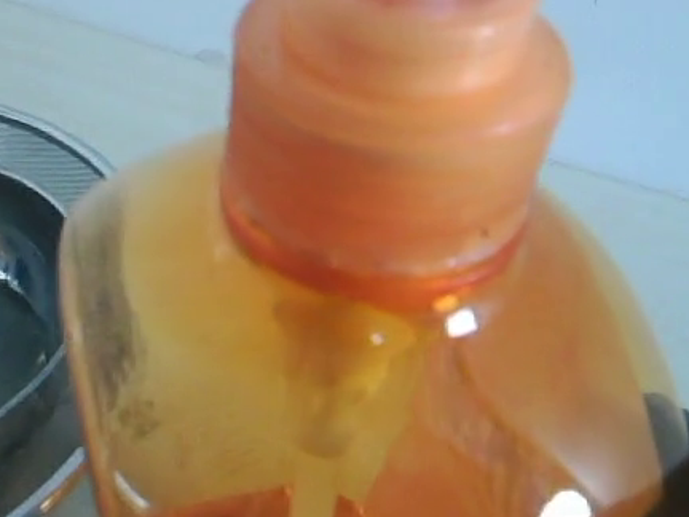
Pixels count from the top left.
What's the distance from my viewpoint to the spot at 566,107? Use cm.
The spot at 566,107 sits about 44.2 centimeters away.
Estimate the depth separation of the spot at 587,232 relative to the spot at 2,165. Use cm.
The spot at 587,232 is farther by 11.5 centimeters.
Of the spot at 579,61 and the spot at 171,37, which has the smaller depth?
The spot at 579,61 is the nearer one.
what depth is the spot at 188,110 at
Use cm.
It's 46.6 centimeters away.
Give the depth of the spot at 584,208 relative to the camera. Use cm.
Maybe 44.2 centimeters.
